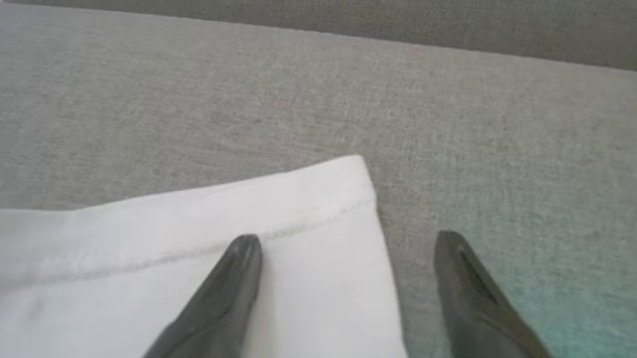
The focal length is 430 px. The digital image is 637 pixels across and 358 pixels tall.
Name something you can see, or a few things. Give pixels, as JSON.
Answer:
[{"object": "white sleeve cuff", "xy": [128, 300]}]

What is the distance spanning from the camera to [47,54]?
0.160 metres

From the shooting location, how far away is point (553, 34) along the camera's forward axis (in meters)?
0.251

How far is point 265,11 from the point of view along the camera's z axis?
0.287 meters

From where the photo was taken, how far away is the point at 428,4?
0.261m

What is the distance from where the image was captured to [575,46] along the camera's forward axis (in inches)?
9.89

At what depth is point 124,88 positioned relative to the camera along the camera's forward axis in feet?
0.463

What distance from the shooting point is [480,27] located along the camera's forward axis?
0.259 meters

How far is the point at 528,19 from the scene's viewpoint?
0.251 metres
